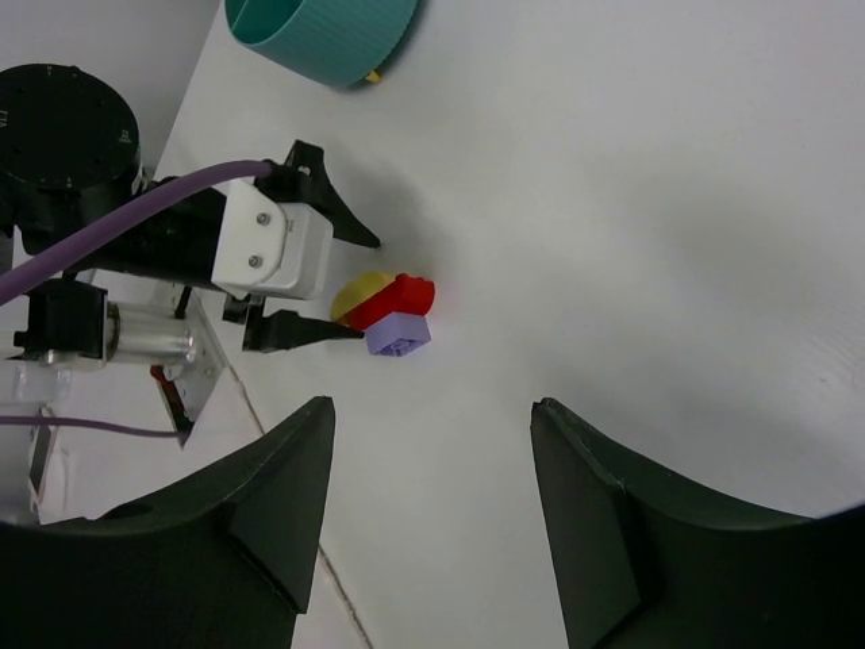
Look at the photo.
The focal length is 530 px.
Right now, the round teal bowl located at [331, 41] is 32.8 cm from the gripper tips.
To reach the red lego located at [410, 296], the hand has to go left.
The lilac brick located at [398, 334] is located 20.8 cm from the end effector's fingertips.
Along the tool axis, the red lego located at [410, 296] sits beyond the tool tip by 16.9 cm.
